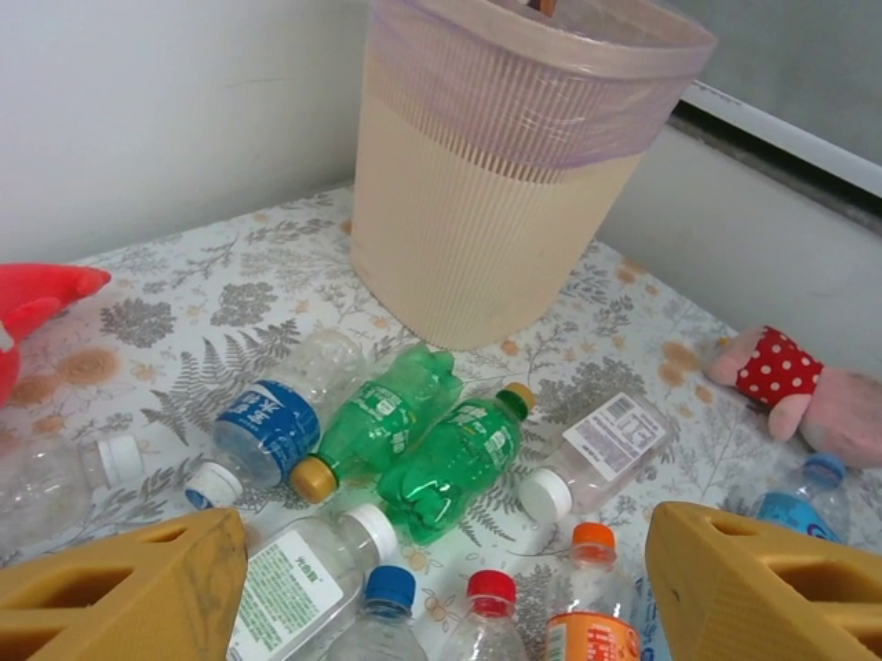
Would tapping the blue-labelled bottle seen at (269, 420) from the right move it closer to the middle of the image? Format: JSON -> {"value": "no"}
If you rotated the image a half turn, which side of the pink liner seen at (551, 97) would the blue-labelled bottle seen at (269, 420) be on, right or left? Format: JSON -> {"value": "right"}
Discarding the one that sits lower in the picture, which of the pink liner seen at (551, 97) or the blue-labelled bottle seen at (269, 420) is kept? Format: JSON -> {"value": "the pink liner"}
